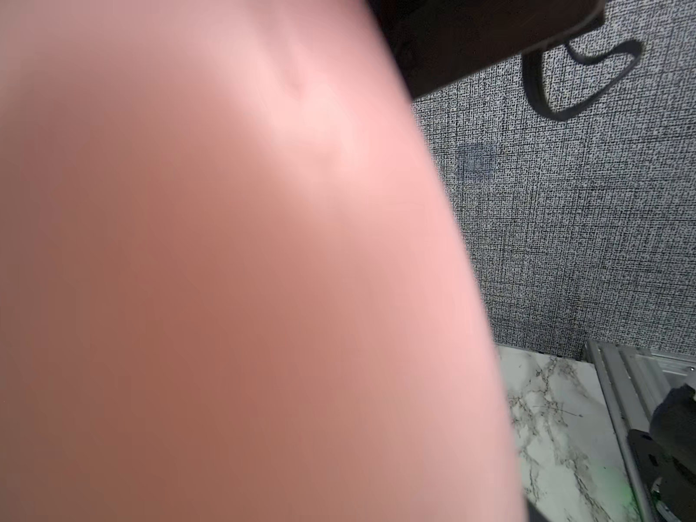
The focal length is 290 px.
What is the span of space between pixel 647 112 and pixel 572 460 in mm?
481

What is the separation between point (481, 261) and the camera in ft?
2.074

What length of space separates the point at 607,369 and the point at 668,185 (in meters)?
0.291

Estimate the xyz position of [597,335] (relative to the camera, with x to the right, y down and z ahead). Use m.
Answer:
(0.480, 0.134, 0.585)

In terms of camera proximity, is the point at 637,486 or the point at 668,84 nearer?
the point at 637,486

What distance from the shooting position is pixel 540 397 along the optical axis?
0.485 m

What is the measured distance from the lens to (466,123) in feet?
1.832

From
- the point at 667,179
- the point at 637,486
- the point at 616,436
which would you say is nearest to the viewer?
the point at 637,486

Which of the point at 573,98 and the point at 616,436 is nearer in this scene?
the point at 616,436

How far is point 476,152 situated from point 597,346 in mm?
416

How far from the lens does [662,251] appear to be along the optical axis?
0.501 meters

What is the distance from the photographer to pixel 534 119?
1.686ft

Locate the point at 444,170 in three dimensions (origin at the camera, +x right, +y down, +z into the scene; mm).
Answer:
(195, -171, 602)

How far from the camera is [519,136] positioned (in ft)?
1.743

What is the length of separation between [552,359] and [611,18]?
1.677 feet

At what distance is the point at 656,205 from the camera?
1.596 feet

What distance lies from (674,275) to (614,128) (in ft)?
0.815

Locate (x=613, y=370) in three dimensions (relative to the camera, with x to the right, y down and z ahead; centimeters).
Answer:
(45.3, 17.6, 51.9)

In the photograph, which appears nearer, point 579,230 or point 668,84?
point 668,84

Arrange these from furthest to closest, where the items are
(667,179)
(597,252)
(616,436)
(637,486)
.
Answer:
(597,252), (667,179), (616,436), (637,486)

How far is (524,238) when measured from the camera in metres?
0.583

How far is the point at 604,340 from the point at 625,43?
0.470m

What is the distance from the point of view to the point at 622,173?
490 millimetres
